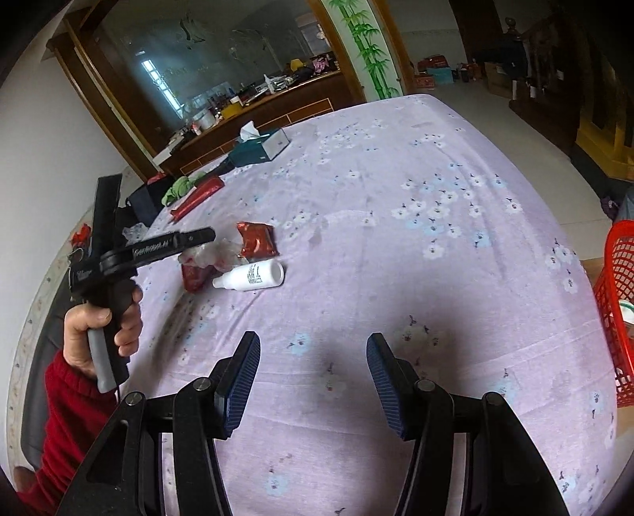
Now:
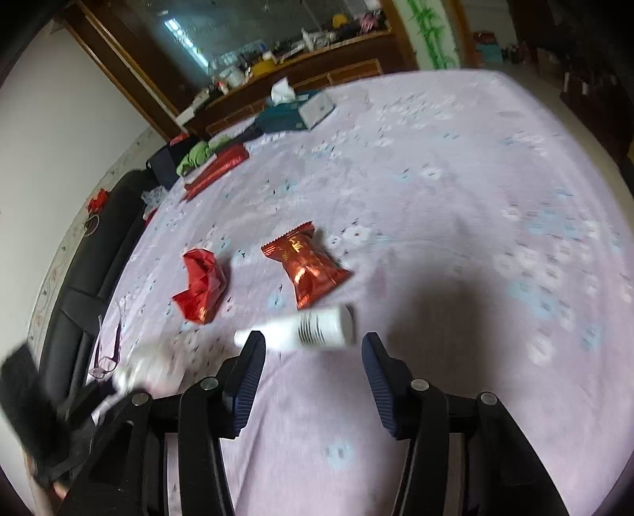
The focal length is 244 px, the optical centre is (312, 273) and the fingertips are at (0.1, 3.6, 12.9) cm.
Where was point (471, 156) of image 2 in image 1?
[385, 158]
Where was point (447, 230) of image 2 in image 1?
[360, 203]
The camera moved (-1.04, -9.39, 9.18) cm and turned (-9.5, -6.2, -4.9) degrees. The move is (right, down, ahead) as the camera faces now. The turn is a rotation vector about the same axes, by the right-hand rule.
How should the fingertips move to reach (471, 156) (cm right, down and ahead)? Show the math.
In image 1: (385, 158)
Lens distortion: too large to triangulate
Depth by eye: about 20.7 cm
Right of the camera: about 17.8 cm
Down from the camera: about -13.1 cm
Offset = (right, down, depth) - fingertips = (17.8, -13.1, 20.7) - (0.1, 3.6, 12.9) = (17.7, -16.7, 7.8) cm
Is that point where the fingertips would close? no
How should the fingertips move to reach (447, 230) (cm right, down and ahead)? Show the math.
In image 1: (360, 203)
Lens distortion: noticeable, but triangulation still works here
Corrected for the turn = (360, 203) rotated by (9.5, 6.2, 4.9) degrees = (401, 160)
Shift in y = 160 - 230 = -70 px
Pixels from centre = 160 - 273 = -113 px
Depth = (focal length * move down - pixels from centre * move ahead) / shift = (244 * (-9.39) - (-113) * 9.18) / (-70) = (-2291.16 - (-1037.34)) / (-70) = -1253.82 / (-70) = 17.9 cm
Right of the camera: about 11.3 cm
Down from the camera: about -3.6 cm
Offset = (right, down, depth) - fingertips = (11.3, -3.6, 17.9) - (0.1, 3.6, 12.9) = (11.2, -7.2, 5.0) cm
Is that point where the fingertips would close? no
